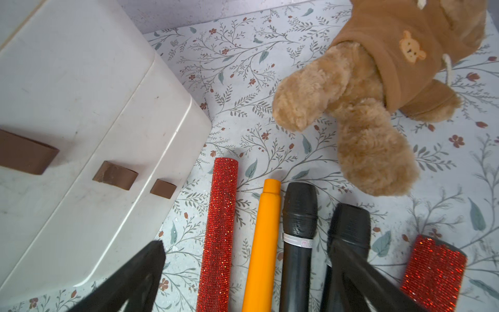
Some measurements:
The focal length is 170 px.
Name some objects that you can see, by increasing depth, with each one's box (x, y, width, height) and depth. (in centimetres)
1. white storage box: [0, 0, 211, 306]; 13.8 cm
2. red glittery stick: [400, 235, 67, 77]; 17.8 cm
3. black microphone: [320, 203, 51, 109]; 20.0 cm
4. brown teddy bear: [273, 0, 214, 196]; 20.2 cm
5. orange tube: [242, 179, 39, 133]; 20.6 cm
6. red glittery stick: [196, 158, 42, 154]; 21.2 cm
7. black microphone: [279, 182, 39, 130]; 21.2 cm

